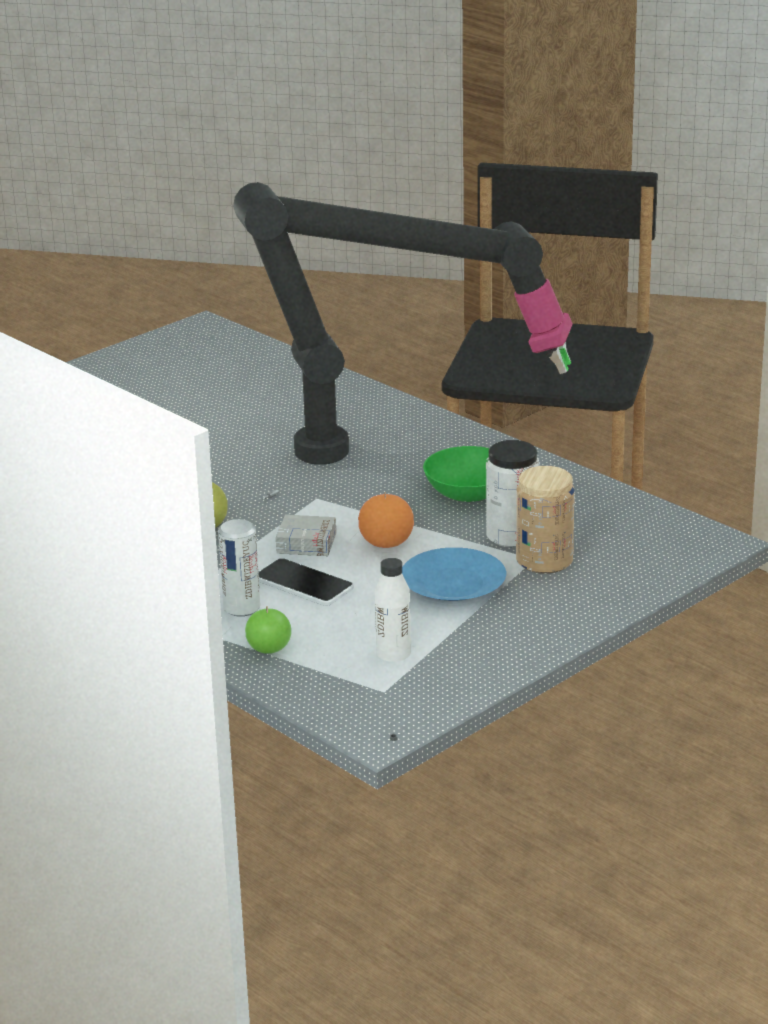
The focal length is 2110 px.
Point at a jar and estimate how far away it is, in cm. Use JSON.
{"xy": [545, 519], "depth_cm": 306.2}
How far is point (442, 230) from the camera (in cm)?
336.8
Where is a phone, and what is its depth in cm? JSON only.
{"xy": [304, 582], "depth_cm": 308.9}
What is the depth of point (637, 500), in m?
3.307
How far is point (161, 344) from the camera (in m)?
3.891
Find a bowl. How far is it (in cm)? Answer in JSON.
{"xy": [458, 472], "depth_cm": 338.0}
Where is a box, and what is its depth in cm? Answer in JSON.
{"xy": [306, 535], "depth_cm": 317.2}
